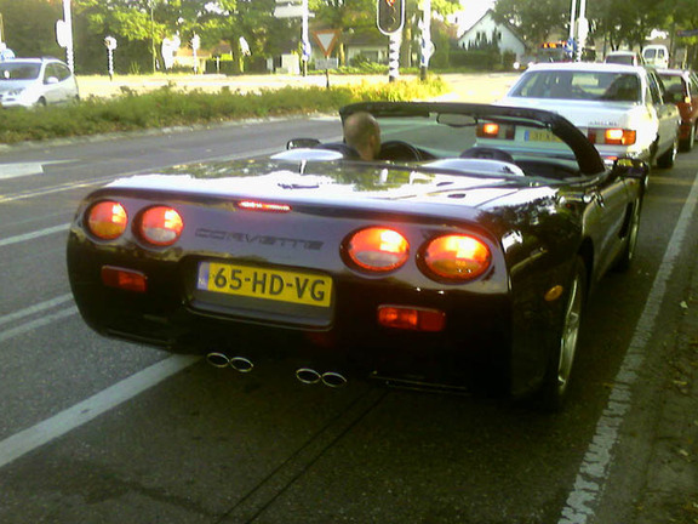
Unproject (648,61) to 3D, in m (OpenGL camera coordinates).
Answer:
(20.78, 13.90, -60.67)

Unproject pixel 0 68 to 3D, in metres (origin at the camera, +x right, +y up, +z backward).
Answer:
(-8.10, 4.50, -20.49)

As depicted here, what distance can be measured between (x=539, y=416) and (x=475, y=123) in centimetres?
159

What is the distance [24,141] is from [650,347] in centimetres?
1389

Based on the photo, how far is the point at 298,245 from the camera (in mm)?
3003

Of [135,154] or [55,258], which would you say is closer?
[55,258]

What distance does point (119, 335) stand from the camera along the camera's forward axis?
11.3 ft

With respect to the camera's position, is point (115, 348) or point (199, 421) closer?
point (199, 421)

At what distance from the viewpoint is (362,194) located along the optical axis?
3.19 m

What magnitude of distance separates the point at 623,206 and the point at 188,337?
2977 mm

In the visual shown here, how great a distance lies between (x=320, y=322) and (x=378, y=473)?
59 centimetres

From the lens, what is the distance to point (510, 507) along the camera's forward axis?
290 centimetres

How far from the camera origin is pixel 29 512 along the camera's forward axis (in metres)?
2.77

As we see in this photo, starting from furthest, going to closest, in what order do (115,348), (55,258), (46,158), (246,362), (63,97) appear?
(63,97)
(46,158)
(55,258)
(115,348)
(246,362)

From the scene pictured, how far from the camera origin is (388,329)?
297 cm

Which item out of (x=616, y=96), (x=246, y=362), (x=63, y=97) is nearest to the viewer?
(x=246, y=362)

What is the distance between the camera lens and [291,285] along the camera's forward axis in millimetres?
3043

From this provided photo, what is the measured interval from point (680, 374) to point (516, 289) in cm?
178

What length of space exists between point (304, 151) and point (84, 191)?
20.6 ft

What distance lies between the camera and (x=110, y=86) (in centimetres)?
3793

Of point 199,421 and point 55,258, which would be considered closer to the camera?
point 199,421

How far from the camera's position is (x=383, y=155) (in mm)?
4713

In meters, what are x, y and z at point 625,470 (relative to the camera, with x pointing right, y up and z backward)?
(1.02, -0.77, -3.22)
